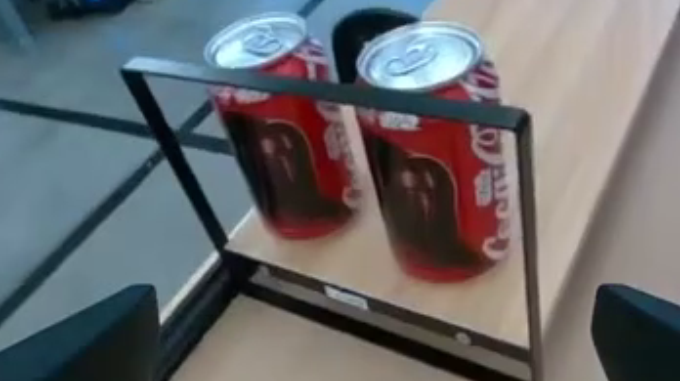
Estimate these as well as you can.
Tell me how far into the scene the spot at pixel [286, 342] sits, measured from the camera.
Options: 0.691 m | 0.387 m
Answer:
0.387 m
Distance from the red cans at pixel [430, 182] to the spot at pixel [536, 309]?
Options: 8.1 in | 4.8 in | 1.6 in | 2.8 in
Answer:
2.8 in
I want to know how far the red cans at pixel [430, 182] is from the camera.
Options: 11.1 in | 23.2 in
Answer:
11.1 in
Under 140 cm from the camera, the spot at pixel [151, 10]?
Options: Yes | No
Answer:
No
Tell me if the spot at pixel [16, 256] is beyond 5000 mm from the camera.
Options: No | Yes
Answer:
No
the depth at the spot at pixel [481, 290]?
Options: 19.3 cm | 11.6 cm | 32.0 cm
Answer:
32.0 cm
